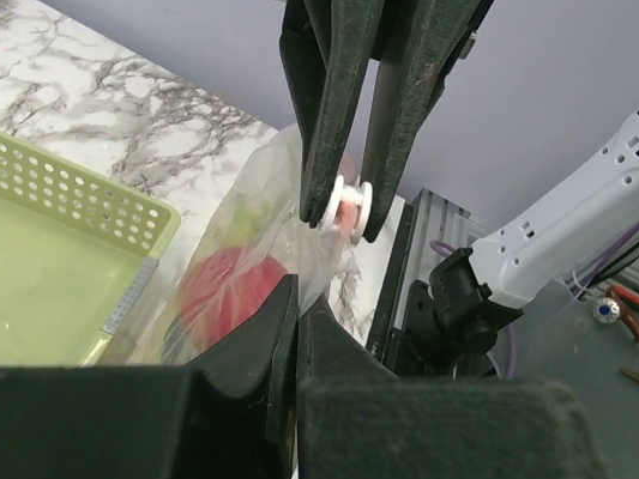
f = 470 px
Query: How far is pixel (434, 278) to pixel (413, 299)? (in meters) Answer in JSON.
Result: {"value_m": 0.116}
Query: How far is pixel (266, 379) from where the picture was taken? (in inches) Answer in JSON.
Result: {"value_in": 2.9}
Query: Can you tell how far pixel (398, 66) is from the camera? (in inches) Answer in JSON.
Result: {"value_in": 4.3}
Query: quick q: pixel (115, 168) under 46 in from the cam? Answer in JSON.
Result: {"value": true}
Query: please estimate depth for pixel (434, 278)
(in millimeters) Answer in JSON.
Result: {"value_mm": 495}
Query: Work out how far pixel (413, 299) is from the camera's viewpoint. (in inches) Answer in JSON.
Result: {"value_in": 23.8}
